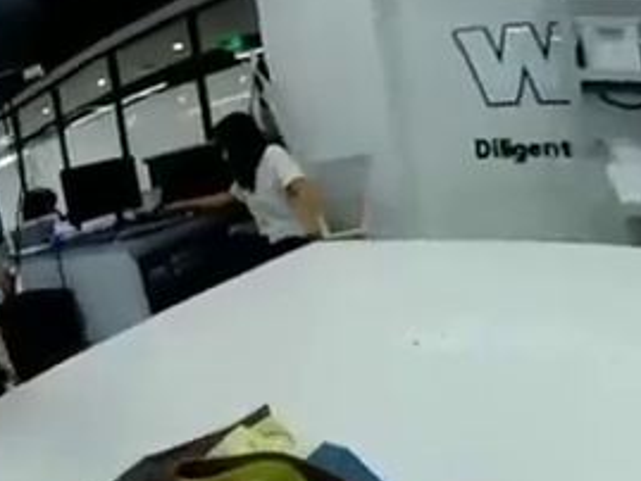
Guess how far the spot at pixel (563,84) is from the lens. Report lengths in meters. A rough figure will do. 2.34 m
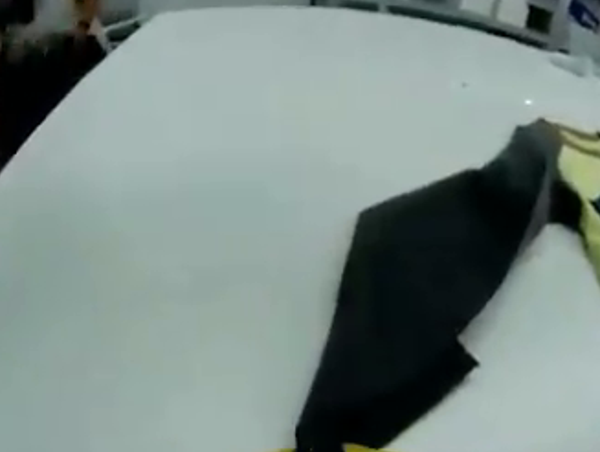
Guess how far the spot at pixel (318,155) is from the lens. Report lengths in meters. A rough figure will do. 0.27 m
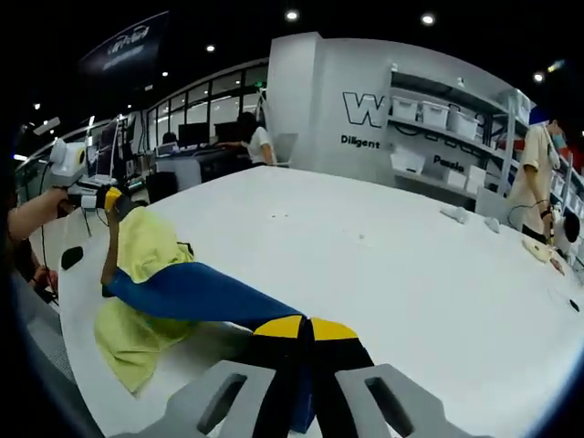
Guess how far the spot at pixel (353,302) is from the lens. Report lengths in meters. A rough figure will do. 0.26 m
